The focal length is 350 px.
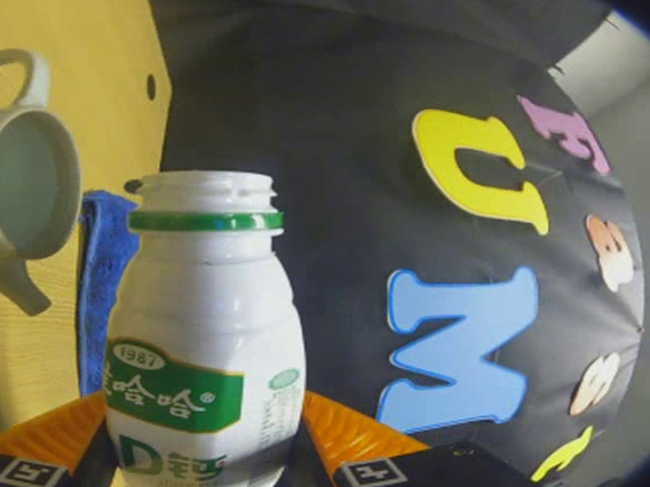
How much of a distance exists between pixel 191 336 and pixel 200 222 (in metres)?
0.03

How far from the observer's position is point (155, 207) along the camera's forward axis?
0.08 metres

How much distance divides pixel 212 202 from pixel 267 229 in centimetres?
1.7

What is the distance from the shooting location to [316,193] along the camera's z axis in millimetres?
572

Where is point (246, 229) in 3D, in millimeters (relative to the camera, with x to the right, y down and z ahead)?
(-19, -4, 83)

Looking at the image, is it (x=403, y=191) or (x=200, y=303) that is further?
(x=403, y=191)

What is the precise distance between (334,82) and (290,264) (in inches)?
16.93

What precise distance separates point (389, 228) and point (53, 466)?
1.898 ft

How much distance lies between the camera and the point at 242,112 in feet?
1.95

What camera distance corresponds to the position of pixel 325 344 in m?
0.51

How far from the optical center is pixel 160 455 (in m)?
0.07

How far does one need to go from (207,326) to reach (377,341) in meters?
0.49

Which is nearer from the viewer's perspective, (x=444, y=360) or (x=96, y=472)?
(x=96, y=472)

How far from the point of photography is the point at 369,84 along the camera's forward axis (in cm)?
64.0

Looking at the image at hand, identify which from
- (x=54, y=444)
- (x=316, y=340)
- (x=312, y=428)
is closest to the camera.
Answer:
(x=54, y=444)

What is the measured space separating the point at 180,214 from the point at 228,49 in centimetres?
69.1

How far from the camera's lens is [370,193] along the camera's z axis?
59.5 cm

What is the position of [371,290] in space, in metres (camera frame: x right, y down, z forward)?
(0.078, 0.082, 0.551)

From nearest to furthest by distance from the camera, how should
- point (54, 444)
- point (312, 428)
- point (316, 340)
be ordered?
point (54, 444) → point (312, 428) → point (316, 340)

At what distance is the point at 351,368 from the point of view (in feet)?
1.67

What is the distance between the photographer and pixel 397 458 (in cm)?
8.0

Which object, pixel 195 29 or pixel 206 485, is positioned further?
pixel 195 29

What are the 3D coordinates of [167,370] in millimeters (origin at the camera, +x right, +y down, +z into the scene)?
(-36, 35, 71)
